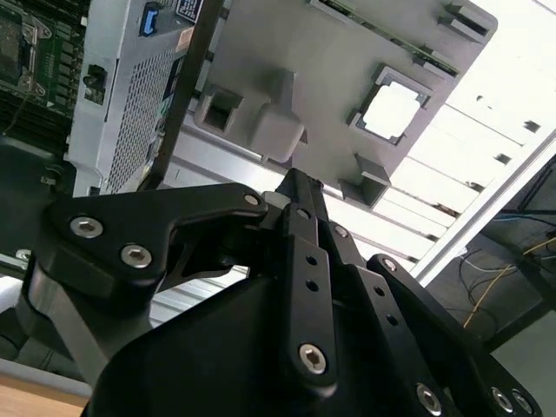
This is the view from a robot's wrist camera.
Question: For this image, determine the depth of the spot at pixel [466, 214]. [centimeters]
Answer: Maybe 40.6 centimeters.

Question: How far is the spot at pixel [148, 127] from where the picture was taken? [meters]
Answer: Roughly 0.287 meters.

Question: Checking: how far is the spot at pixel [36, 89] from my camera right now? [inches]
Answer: Its depth is about 12.8 inches.

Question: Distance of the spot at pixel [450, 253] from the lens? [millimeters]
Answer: Roughly 435 millimeters.

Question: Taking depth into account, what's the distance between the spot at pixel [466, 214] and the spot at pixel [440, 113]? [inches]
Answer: I get 5.3 inches.

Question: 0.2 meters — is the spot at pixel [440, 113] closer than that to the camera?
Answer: No

